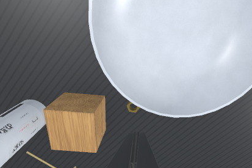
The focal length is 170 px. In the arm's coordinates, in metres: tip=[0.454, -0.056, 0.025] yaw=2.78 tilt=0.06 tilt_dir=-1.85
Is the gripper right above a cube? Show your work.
Cube: pixel (76, 122)
Going straight down, the gripper lands at: (142, 88)
Error right in the picture ≈ -0.076 m
Error up in the picture ≈ -0.027 m
Picture right, in the arm's axes = (cos(yaw), sin(yaw)) = (cos(2.78), sin(2.78)) = (-0.935, 0.354)
Picture up, in the arm's axes = (-sin(yaw), cos(yaw)) = (-0.354, -0.935)
Move = error right × picture right + error up × picture up = -0.076 × (-0.935, 0.354) + (-0.027) × (-0.354, -0.935) = (0.081, -0.002) m
Goal = tip + move = (0.454, -0.056) + (0.081, -0.002) = (0.535, -0.058) m
Length of the move = √(0.081² + (-0.002)²) = 0.081 m
Lined up (within 0.02 m)? 0.081 ≥ 0.02, so no
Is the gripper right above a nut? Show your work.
Nut: pixel (132, 109)
Going straight down, the gripper lands at: (142, 88)
Error right in the picture ≈ -0.018 m
Error up in the picture ≈ -0.038 m
Picture right, in the arm's axes = (cos(yaw), sin(yaw)) = (cos(2.78), sin(2.78)) = (-0.935, 0.354)
Picture up, in the arm's axes = (-sin(yaw), cos(yaw)) = (-0.354, -0.935)
Move = error right × picture right + error up × picture up = -0.018 × (-0.935, 0.354) + (-0.038) × (-0.354, -0.935) = (0.030, 0.029) m
Goal = tip + move = (0.454, -0.056) + (0.030, 0.029) = (0.484, -0.027) m
Length of the move = √(0.030² + 0.029²) = 0.042 m
Lined up (within 0.02 m)? 0.042 ≥ 0.02, so no
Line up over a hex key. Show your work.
Hex key: pixel (51, 165)
Going straight down, the gripper lands at: (142, 88)
Error right in the picture ≈ -0.167 m
Error up in the picture ≈ -0.142 m
Picture right, in the arm's axes = (cos(yaw), sin(yaw)) = (cos(2.78), sin(2.78)) = (-0.935, 0.354)
Picture up, in the arm's axes = (-sin(yaw), cos(yaw)) = (-0.354, -0.935)
Move = error right × picture right + error up × picture up = -0.167 × (-0.935, 0.354) + (-0.142) × (-0.354, -0.935) = (0.206, 0.074) m
Goal = tip + move = (0.454, -0.056) + (0.206, 0.074) = (0.660, 0.018) m
Length of the move = √(0.206² + 0.074²) = 0.219 m
Lined up before moving (within 0.02 m)? 0.219 ≥ 0.02, so no
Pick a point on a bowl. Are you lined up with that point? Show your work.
Bowl: pixel (190, 18)
Going straight down, the gripper lands at: (142, 88)
Error right in the picture ≈ 0.058 m
Error up in the picture ≈ 0.073 m
Picture right, in the arm's axes = (cos(yaw), sin(yaw)) = (cos(2.78), sin(2.78)) = (-0.935, 0.354)
Picture up, in the arm's axes = (-sin(yaw), cos(yaw)) = (-0.354, -0.935)
Move = error right × picture right + error up × picture up = 0.058 × (-0.935, 0.354) + 0.073 × (-0.354, -0.935) = (-0.080, -0.048) m
Goal = tip + move = (0.454, -0.056) + (-0.080, -0.048) = (0.374, -0.104) m
Length of the move = √((-0.080)² + (-0.048)²) = 0.093 m
Lined up (within 0.02 m)? 0.093 ≥ 0.02, so no
